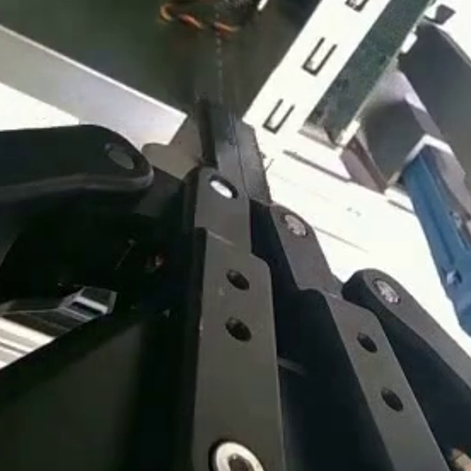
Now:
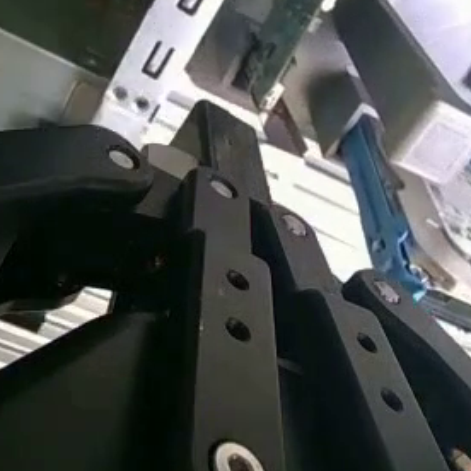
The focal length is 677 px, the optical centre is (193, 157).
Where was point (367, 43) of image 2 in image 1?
[436, 78]
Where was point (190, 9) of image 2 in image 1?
[313, 70]
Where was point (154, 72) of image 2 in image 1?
[273, 127]
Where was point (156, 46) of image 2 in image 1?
[278, 104]
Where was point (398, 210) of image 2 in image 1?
[470, 243]
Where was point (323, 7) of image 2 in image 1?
[402, 49]
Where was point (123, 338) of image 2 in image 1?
on the gripper
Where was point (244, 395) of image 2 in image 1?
on the gripper
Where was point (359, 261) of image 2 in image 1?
[407, 282]
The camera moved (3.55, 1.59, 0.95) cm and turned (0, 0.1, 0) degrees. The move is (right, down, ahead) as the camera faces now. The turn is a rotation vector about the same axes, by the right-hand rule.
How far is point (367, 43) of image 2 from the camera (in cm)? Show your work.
In image 1: (436, 78)
Lens distortion: small
With the camera's turn undone = (436, 78) rotated by (0, -0.1, 0) degrees = (435, 78)
Disparity in x = 435 - 367 = 68 px
Pixels from centre = 435 - 193 = 242 px
Depth = (focal length · move right - pixels from centre · move ahead) / disparity = (677 · 3.55 - 242 · 0.95) / 68 = (2403.35 - 229.9) / 68 = 2173.45 / 68 = 32.0 cm
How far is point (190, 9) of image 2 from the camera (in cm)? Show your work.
In image 1: (313, 70)
Lens distortion: small
With the camera's turn undone = (313, 70) rotated by (0, -0.1, 0) degrees = (312, 70)
Disparity in x = 312 - 190 = 122 px
Pixels from centre = 312 - 193 = 119 px
Depth = (focal length · move right - pixels from centre · move ahead) / disparity = (677 · 3.55 - 119 · 0.95) / 122 = (2403.35 - 113.05) / 122 = 2290.3 / 122 = 18.8 cm
